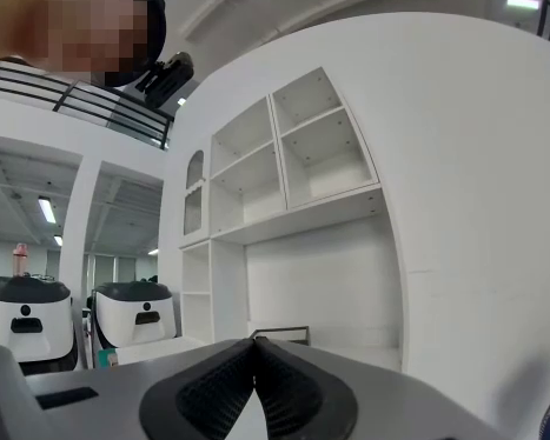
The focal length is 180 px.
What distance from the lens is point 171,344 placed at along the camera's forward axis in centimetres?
62.1

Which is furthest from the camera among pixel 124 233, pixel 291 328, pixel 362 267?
pixel 124 233

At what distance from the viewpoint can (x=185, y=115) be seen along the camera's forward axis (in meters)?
2.039

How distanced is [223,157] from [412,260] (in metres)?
1.035

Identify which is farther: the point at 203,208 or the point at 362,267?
the point at 203,208

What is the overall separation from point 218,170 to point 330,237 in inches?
26.42

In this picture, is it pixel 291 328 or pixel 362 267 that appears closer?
pixel 291 328

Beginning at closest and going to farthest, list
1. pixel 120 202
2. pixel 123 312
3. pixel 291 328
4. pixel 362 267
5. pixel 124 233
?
pixel 291 328, pixel 362 267, pixel 123 312, pixel 120 202, pixel 124 233

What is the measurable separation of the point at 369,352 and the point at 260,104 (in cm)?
114.6

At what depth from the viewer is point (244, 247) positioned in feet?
3.090

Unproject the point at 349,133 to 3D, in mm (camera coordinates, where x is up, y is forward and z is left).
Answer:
(342, 667, -290)

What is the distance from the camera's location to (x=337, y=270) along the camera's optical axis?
0.674m

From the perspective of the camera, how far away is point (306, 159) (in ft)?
2.643

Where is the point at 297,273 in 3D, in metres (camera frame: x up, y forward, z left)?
(-0.233, 0.759, -0.102)

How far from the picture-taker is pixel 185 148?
5.696 feet

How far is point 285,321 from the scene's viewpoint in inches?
28.40

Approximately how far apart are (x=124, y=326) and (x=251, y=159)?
1137 millimetres

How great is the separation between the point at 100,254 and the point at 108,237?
1.919 metres

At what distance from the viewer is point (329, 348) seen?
1.893 ft

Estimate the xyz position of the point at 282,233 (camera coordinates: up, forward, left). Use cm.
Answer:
(-6.0, 79.5, -3.2)

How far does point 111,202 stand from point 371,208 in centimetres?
337.9

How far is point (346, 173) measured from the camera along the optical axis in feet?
2.467

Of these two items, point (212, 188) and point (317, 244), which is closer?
point (317, 244)
